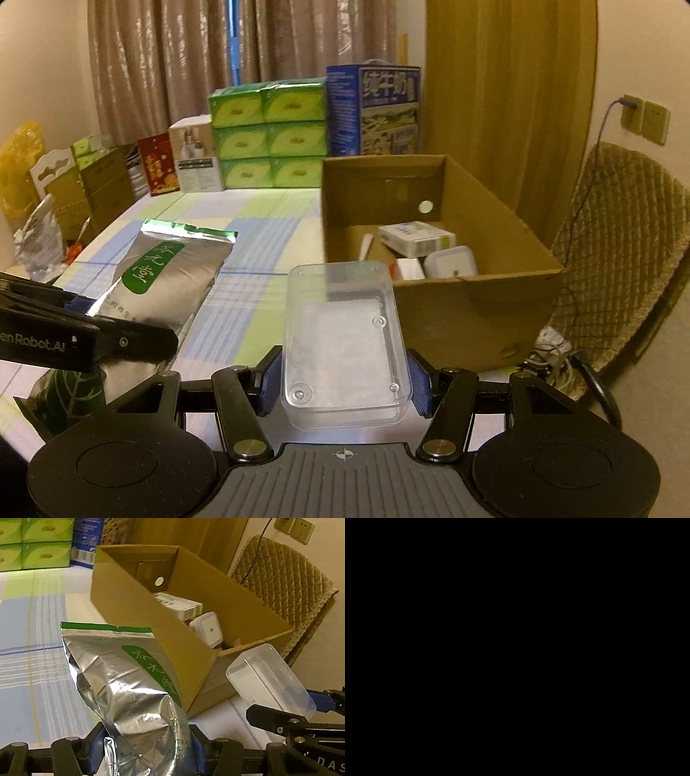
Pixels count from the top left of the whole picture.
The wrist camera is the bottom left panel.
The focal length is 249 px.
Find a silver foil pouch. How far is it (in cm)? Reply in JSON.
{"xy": [133, 696], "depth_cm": 13.4}
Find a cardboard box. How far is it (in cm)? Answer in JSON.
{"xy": [139, 617], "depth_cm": 35.9}
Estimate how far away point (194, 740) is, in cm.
12.4
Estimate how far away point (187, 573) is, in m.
0.535
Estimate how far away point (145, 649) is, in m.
0.162
